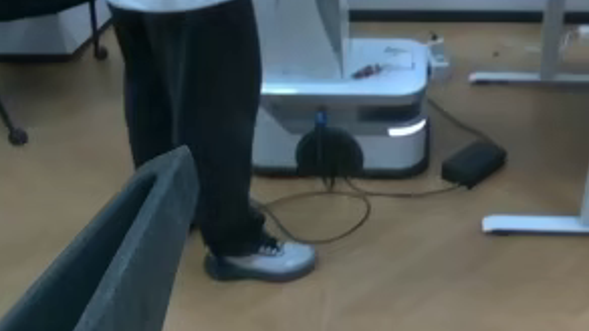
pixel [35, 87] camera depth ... 2.79 meters
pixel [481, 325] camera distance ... 1.43 meters
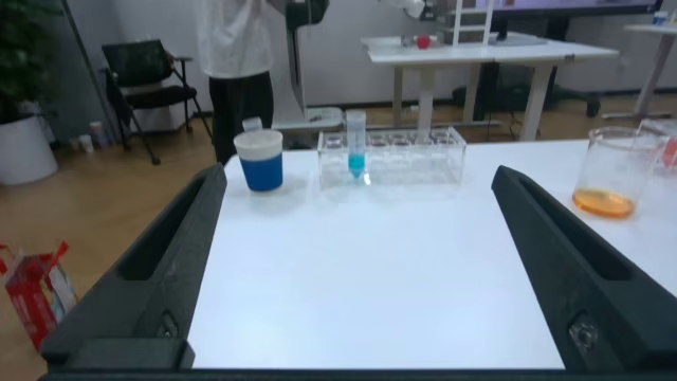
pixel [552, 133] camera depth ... 2.65 meters
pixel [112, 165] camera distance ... 2.56 meters
